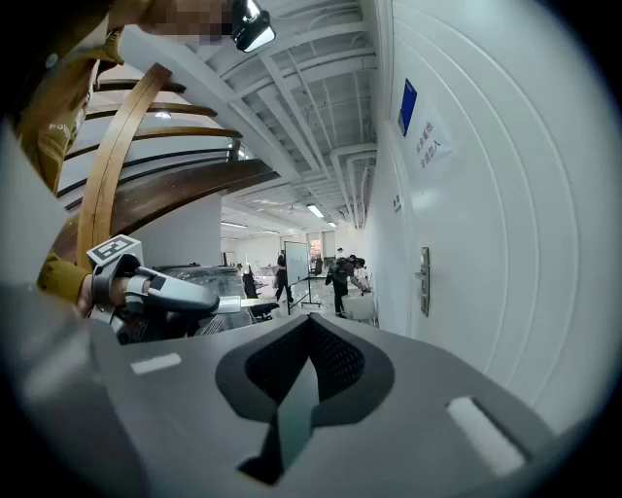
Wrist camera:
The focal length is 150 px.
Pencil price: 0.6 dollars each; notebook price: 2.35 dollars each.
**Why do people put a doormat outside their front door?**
So that visitors can wipe dirt off their shoes before coming in.

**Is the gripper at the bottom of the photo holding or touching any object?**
No, it doesn't appear to be holding anything.

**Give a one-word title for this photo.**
Workspace

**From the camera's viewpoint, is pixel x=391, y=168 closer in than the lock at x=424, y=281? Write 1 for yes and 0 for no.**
0

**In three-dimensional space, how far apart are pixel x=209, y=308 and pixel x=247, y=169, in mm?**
1589

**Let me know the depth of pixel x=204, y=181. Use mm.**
941

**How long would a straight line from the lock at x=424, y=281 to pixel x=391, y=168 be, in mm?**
906

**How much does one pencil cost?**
0.6 dollars

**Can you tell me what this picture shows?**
It is a fisheye view from a gripper in a bright white indoor space, with a white door on the right, curved wooden pieces on the left and people in the background.

